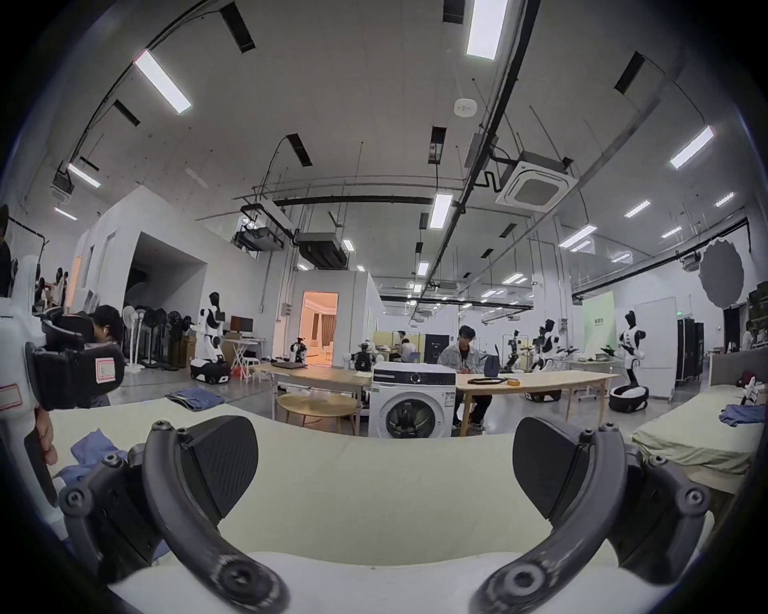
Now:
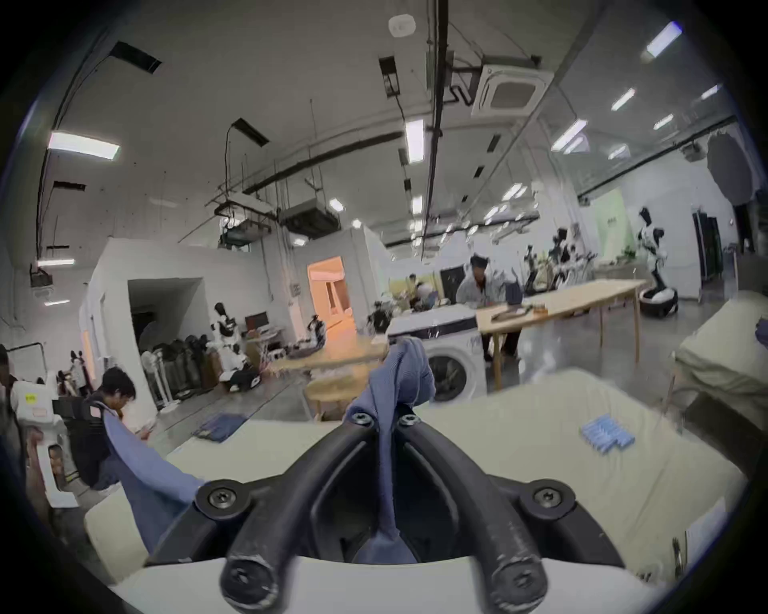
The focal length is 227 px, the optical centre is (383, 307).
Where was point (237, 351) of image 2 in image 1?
[215, 344]
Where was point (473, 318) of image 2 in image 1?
[453, 375]
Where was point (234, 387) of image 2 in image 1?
[201, 377]
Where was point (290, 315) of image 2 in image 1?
[274, 331]
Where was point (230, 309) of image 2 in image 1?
[222, 303]
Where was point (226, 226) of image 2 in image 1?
[245, 225]
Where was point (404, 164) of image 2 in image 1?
[422, 228]
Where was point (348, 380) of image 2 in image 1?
[322, 403]
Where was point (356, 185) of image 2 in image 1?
[373, 233]
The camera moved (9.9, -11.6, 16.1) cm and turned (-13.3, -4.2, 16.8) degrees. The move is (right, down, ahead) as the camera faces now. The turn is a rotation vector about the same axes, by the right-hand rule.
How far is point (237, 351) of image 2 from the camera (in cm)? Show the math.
Match in image 1: (215, 344)
Lens distortion: too large to triangulate
Depth ~ 343.2 cm
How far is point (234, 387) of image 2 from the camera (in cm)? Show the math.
Match in image 1: (201, 377)
Lens distortion: too large to triangulate
Depth ~ 317.7 cm
